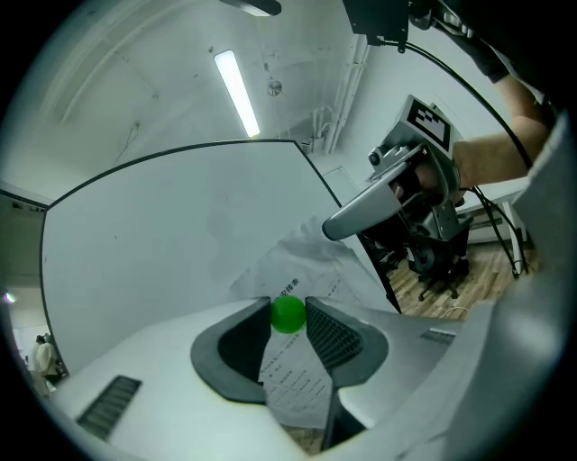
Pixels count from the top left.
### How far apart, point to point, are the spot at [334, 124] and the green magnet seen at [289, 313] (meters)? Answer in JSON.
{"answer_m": 3.056}

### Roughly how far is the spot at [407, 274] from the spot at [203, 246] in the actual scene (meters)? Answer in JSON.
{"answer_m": 2.433}

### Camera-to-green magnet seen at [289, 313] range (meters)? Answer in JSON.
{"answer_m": 0.110}

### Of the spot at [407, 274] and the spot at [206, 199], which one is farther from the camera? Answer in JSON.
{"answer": "spot at [407, 274]"}

